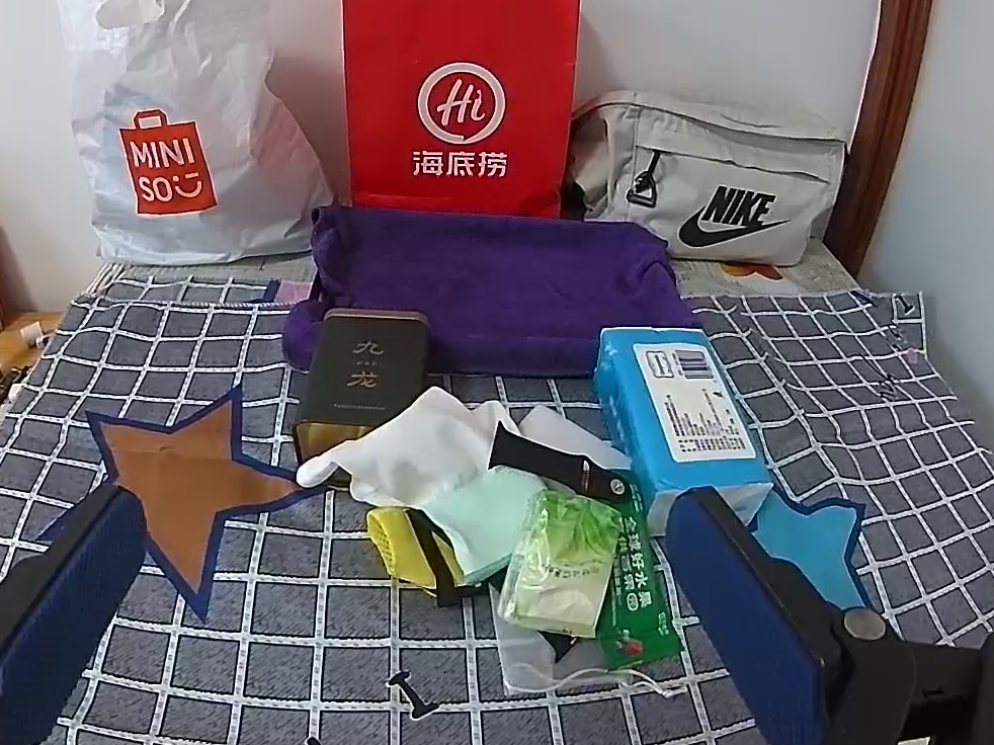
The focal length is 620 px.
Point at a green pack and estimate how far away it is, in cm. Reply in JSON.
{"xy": [634, 622], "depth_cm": 31.4}
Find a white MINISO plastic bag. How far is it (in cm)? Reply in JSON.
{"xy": [201, 169], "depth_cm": 53.3}
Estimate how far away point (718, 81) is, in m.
0.69
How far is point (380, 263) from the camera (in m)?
0.63
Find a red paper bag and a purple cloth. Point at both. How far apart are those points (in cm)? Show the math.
Red paper bag: at (460, 69), depth ≈ 56.7 cm
Purple cloth: at (516, 298), depth ≈ 58.6 cm
Offset in the image plane ≈ 22.7 cm
Depth offset = 58.6 - 56.7 = 1.9 cm
Distance = sqrt(offset in the image plane^2 + depth offset^2) = sqrt(22.7^2 + 1.9^2) = 22.8 cm
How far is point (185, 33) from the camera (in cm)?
46.3
